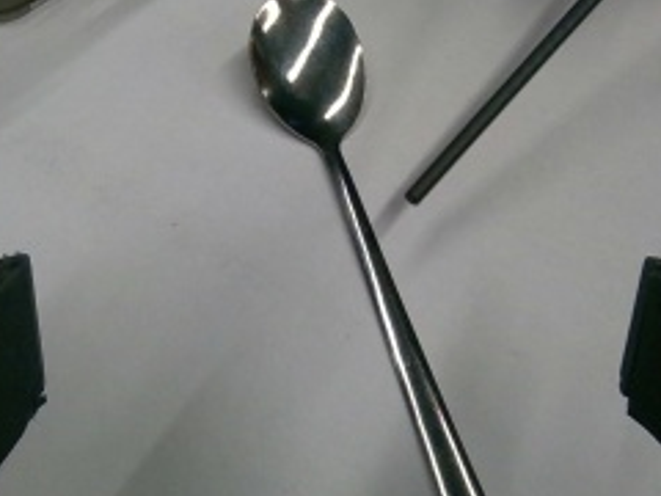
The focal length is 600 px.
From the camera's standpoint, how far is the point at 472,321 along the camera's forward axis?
0.494 ft

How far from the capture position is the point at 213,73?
0.626 ft

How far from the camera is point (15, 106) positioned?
171mm

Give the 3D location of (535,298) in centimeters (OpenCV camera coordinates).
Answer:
(5.2, 1.3, 15.7)

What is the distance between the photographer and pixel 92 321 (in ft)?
0.445

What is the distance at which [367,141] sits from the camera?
7.15 inches

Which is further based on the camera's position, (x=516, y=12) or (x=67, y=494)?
(x=516, y=12)

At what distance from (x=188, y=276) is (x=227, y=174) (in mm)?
35

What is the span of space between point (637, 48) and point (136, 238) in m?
0.194

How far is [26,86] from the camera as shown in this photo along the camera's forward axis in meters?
0.176

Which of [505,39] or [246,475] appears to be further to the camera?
[505,39]

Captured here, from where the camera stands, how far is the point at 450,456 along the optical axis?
0.130 metres

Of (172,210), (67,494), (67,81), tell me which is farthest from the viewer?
(67,81)

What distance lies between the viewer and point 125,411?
125 millimetres

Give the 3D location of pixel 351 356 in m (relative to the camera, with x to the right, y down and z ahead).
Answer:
(0.004, 0.025, 0.140)

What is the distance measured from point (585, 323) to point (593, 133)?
0.239ft

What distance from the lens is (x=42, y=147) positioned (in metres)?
0.163

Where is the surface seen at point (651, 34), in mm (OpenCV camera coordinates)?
(121, -81, 236)

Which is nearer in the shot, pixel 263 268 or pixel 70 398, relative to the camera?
pixel 70 398

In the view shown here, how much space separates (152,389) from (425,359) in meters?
0.063

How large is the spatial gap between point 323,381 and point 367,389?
0.010 meters

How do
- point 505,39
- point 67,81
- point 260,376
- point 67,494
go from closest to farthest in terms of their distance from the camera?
point 67,494 → point 260,376 → point 67,81 → point 505,39

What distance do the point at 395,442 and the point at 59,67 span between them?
151mm
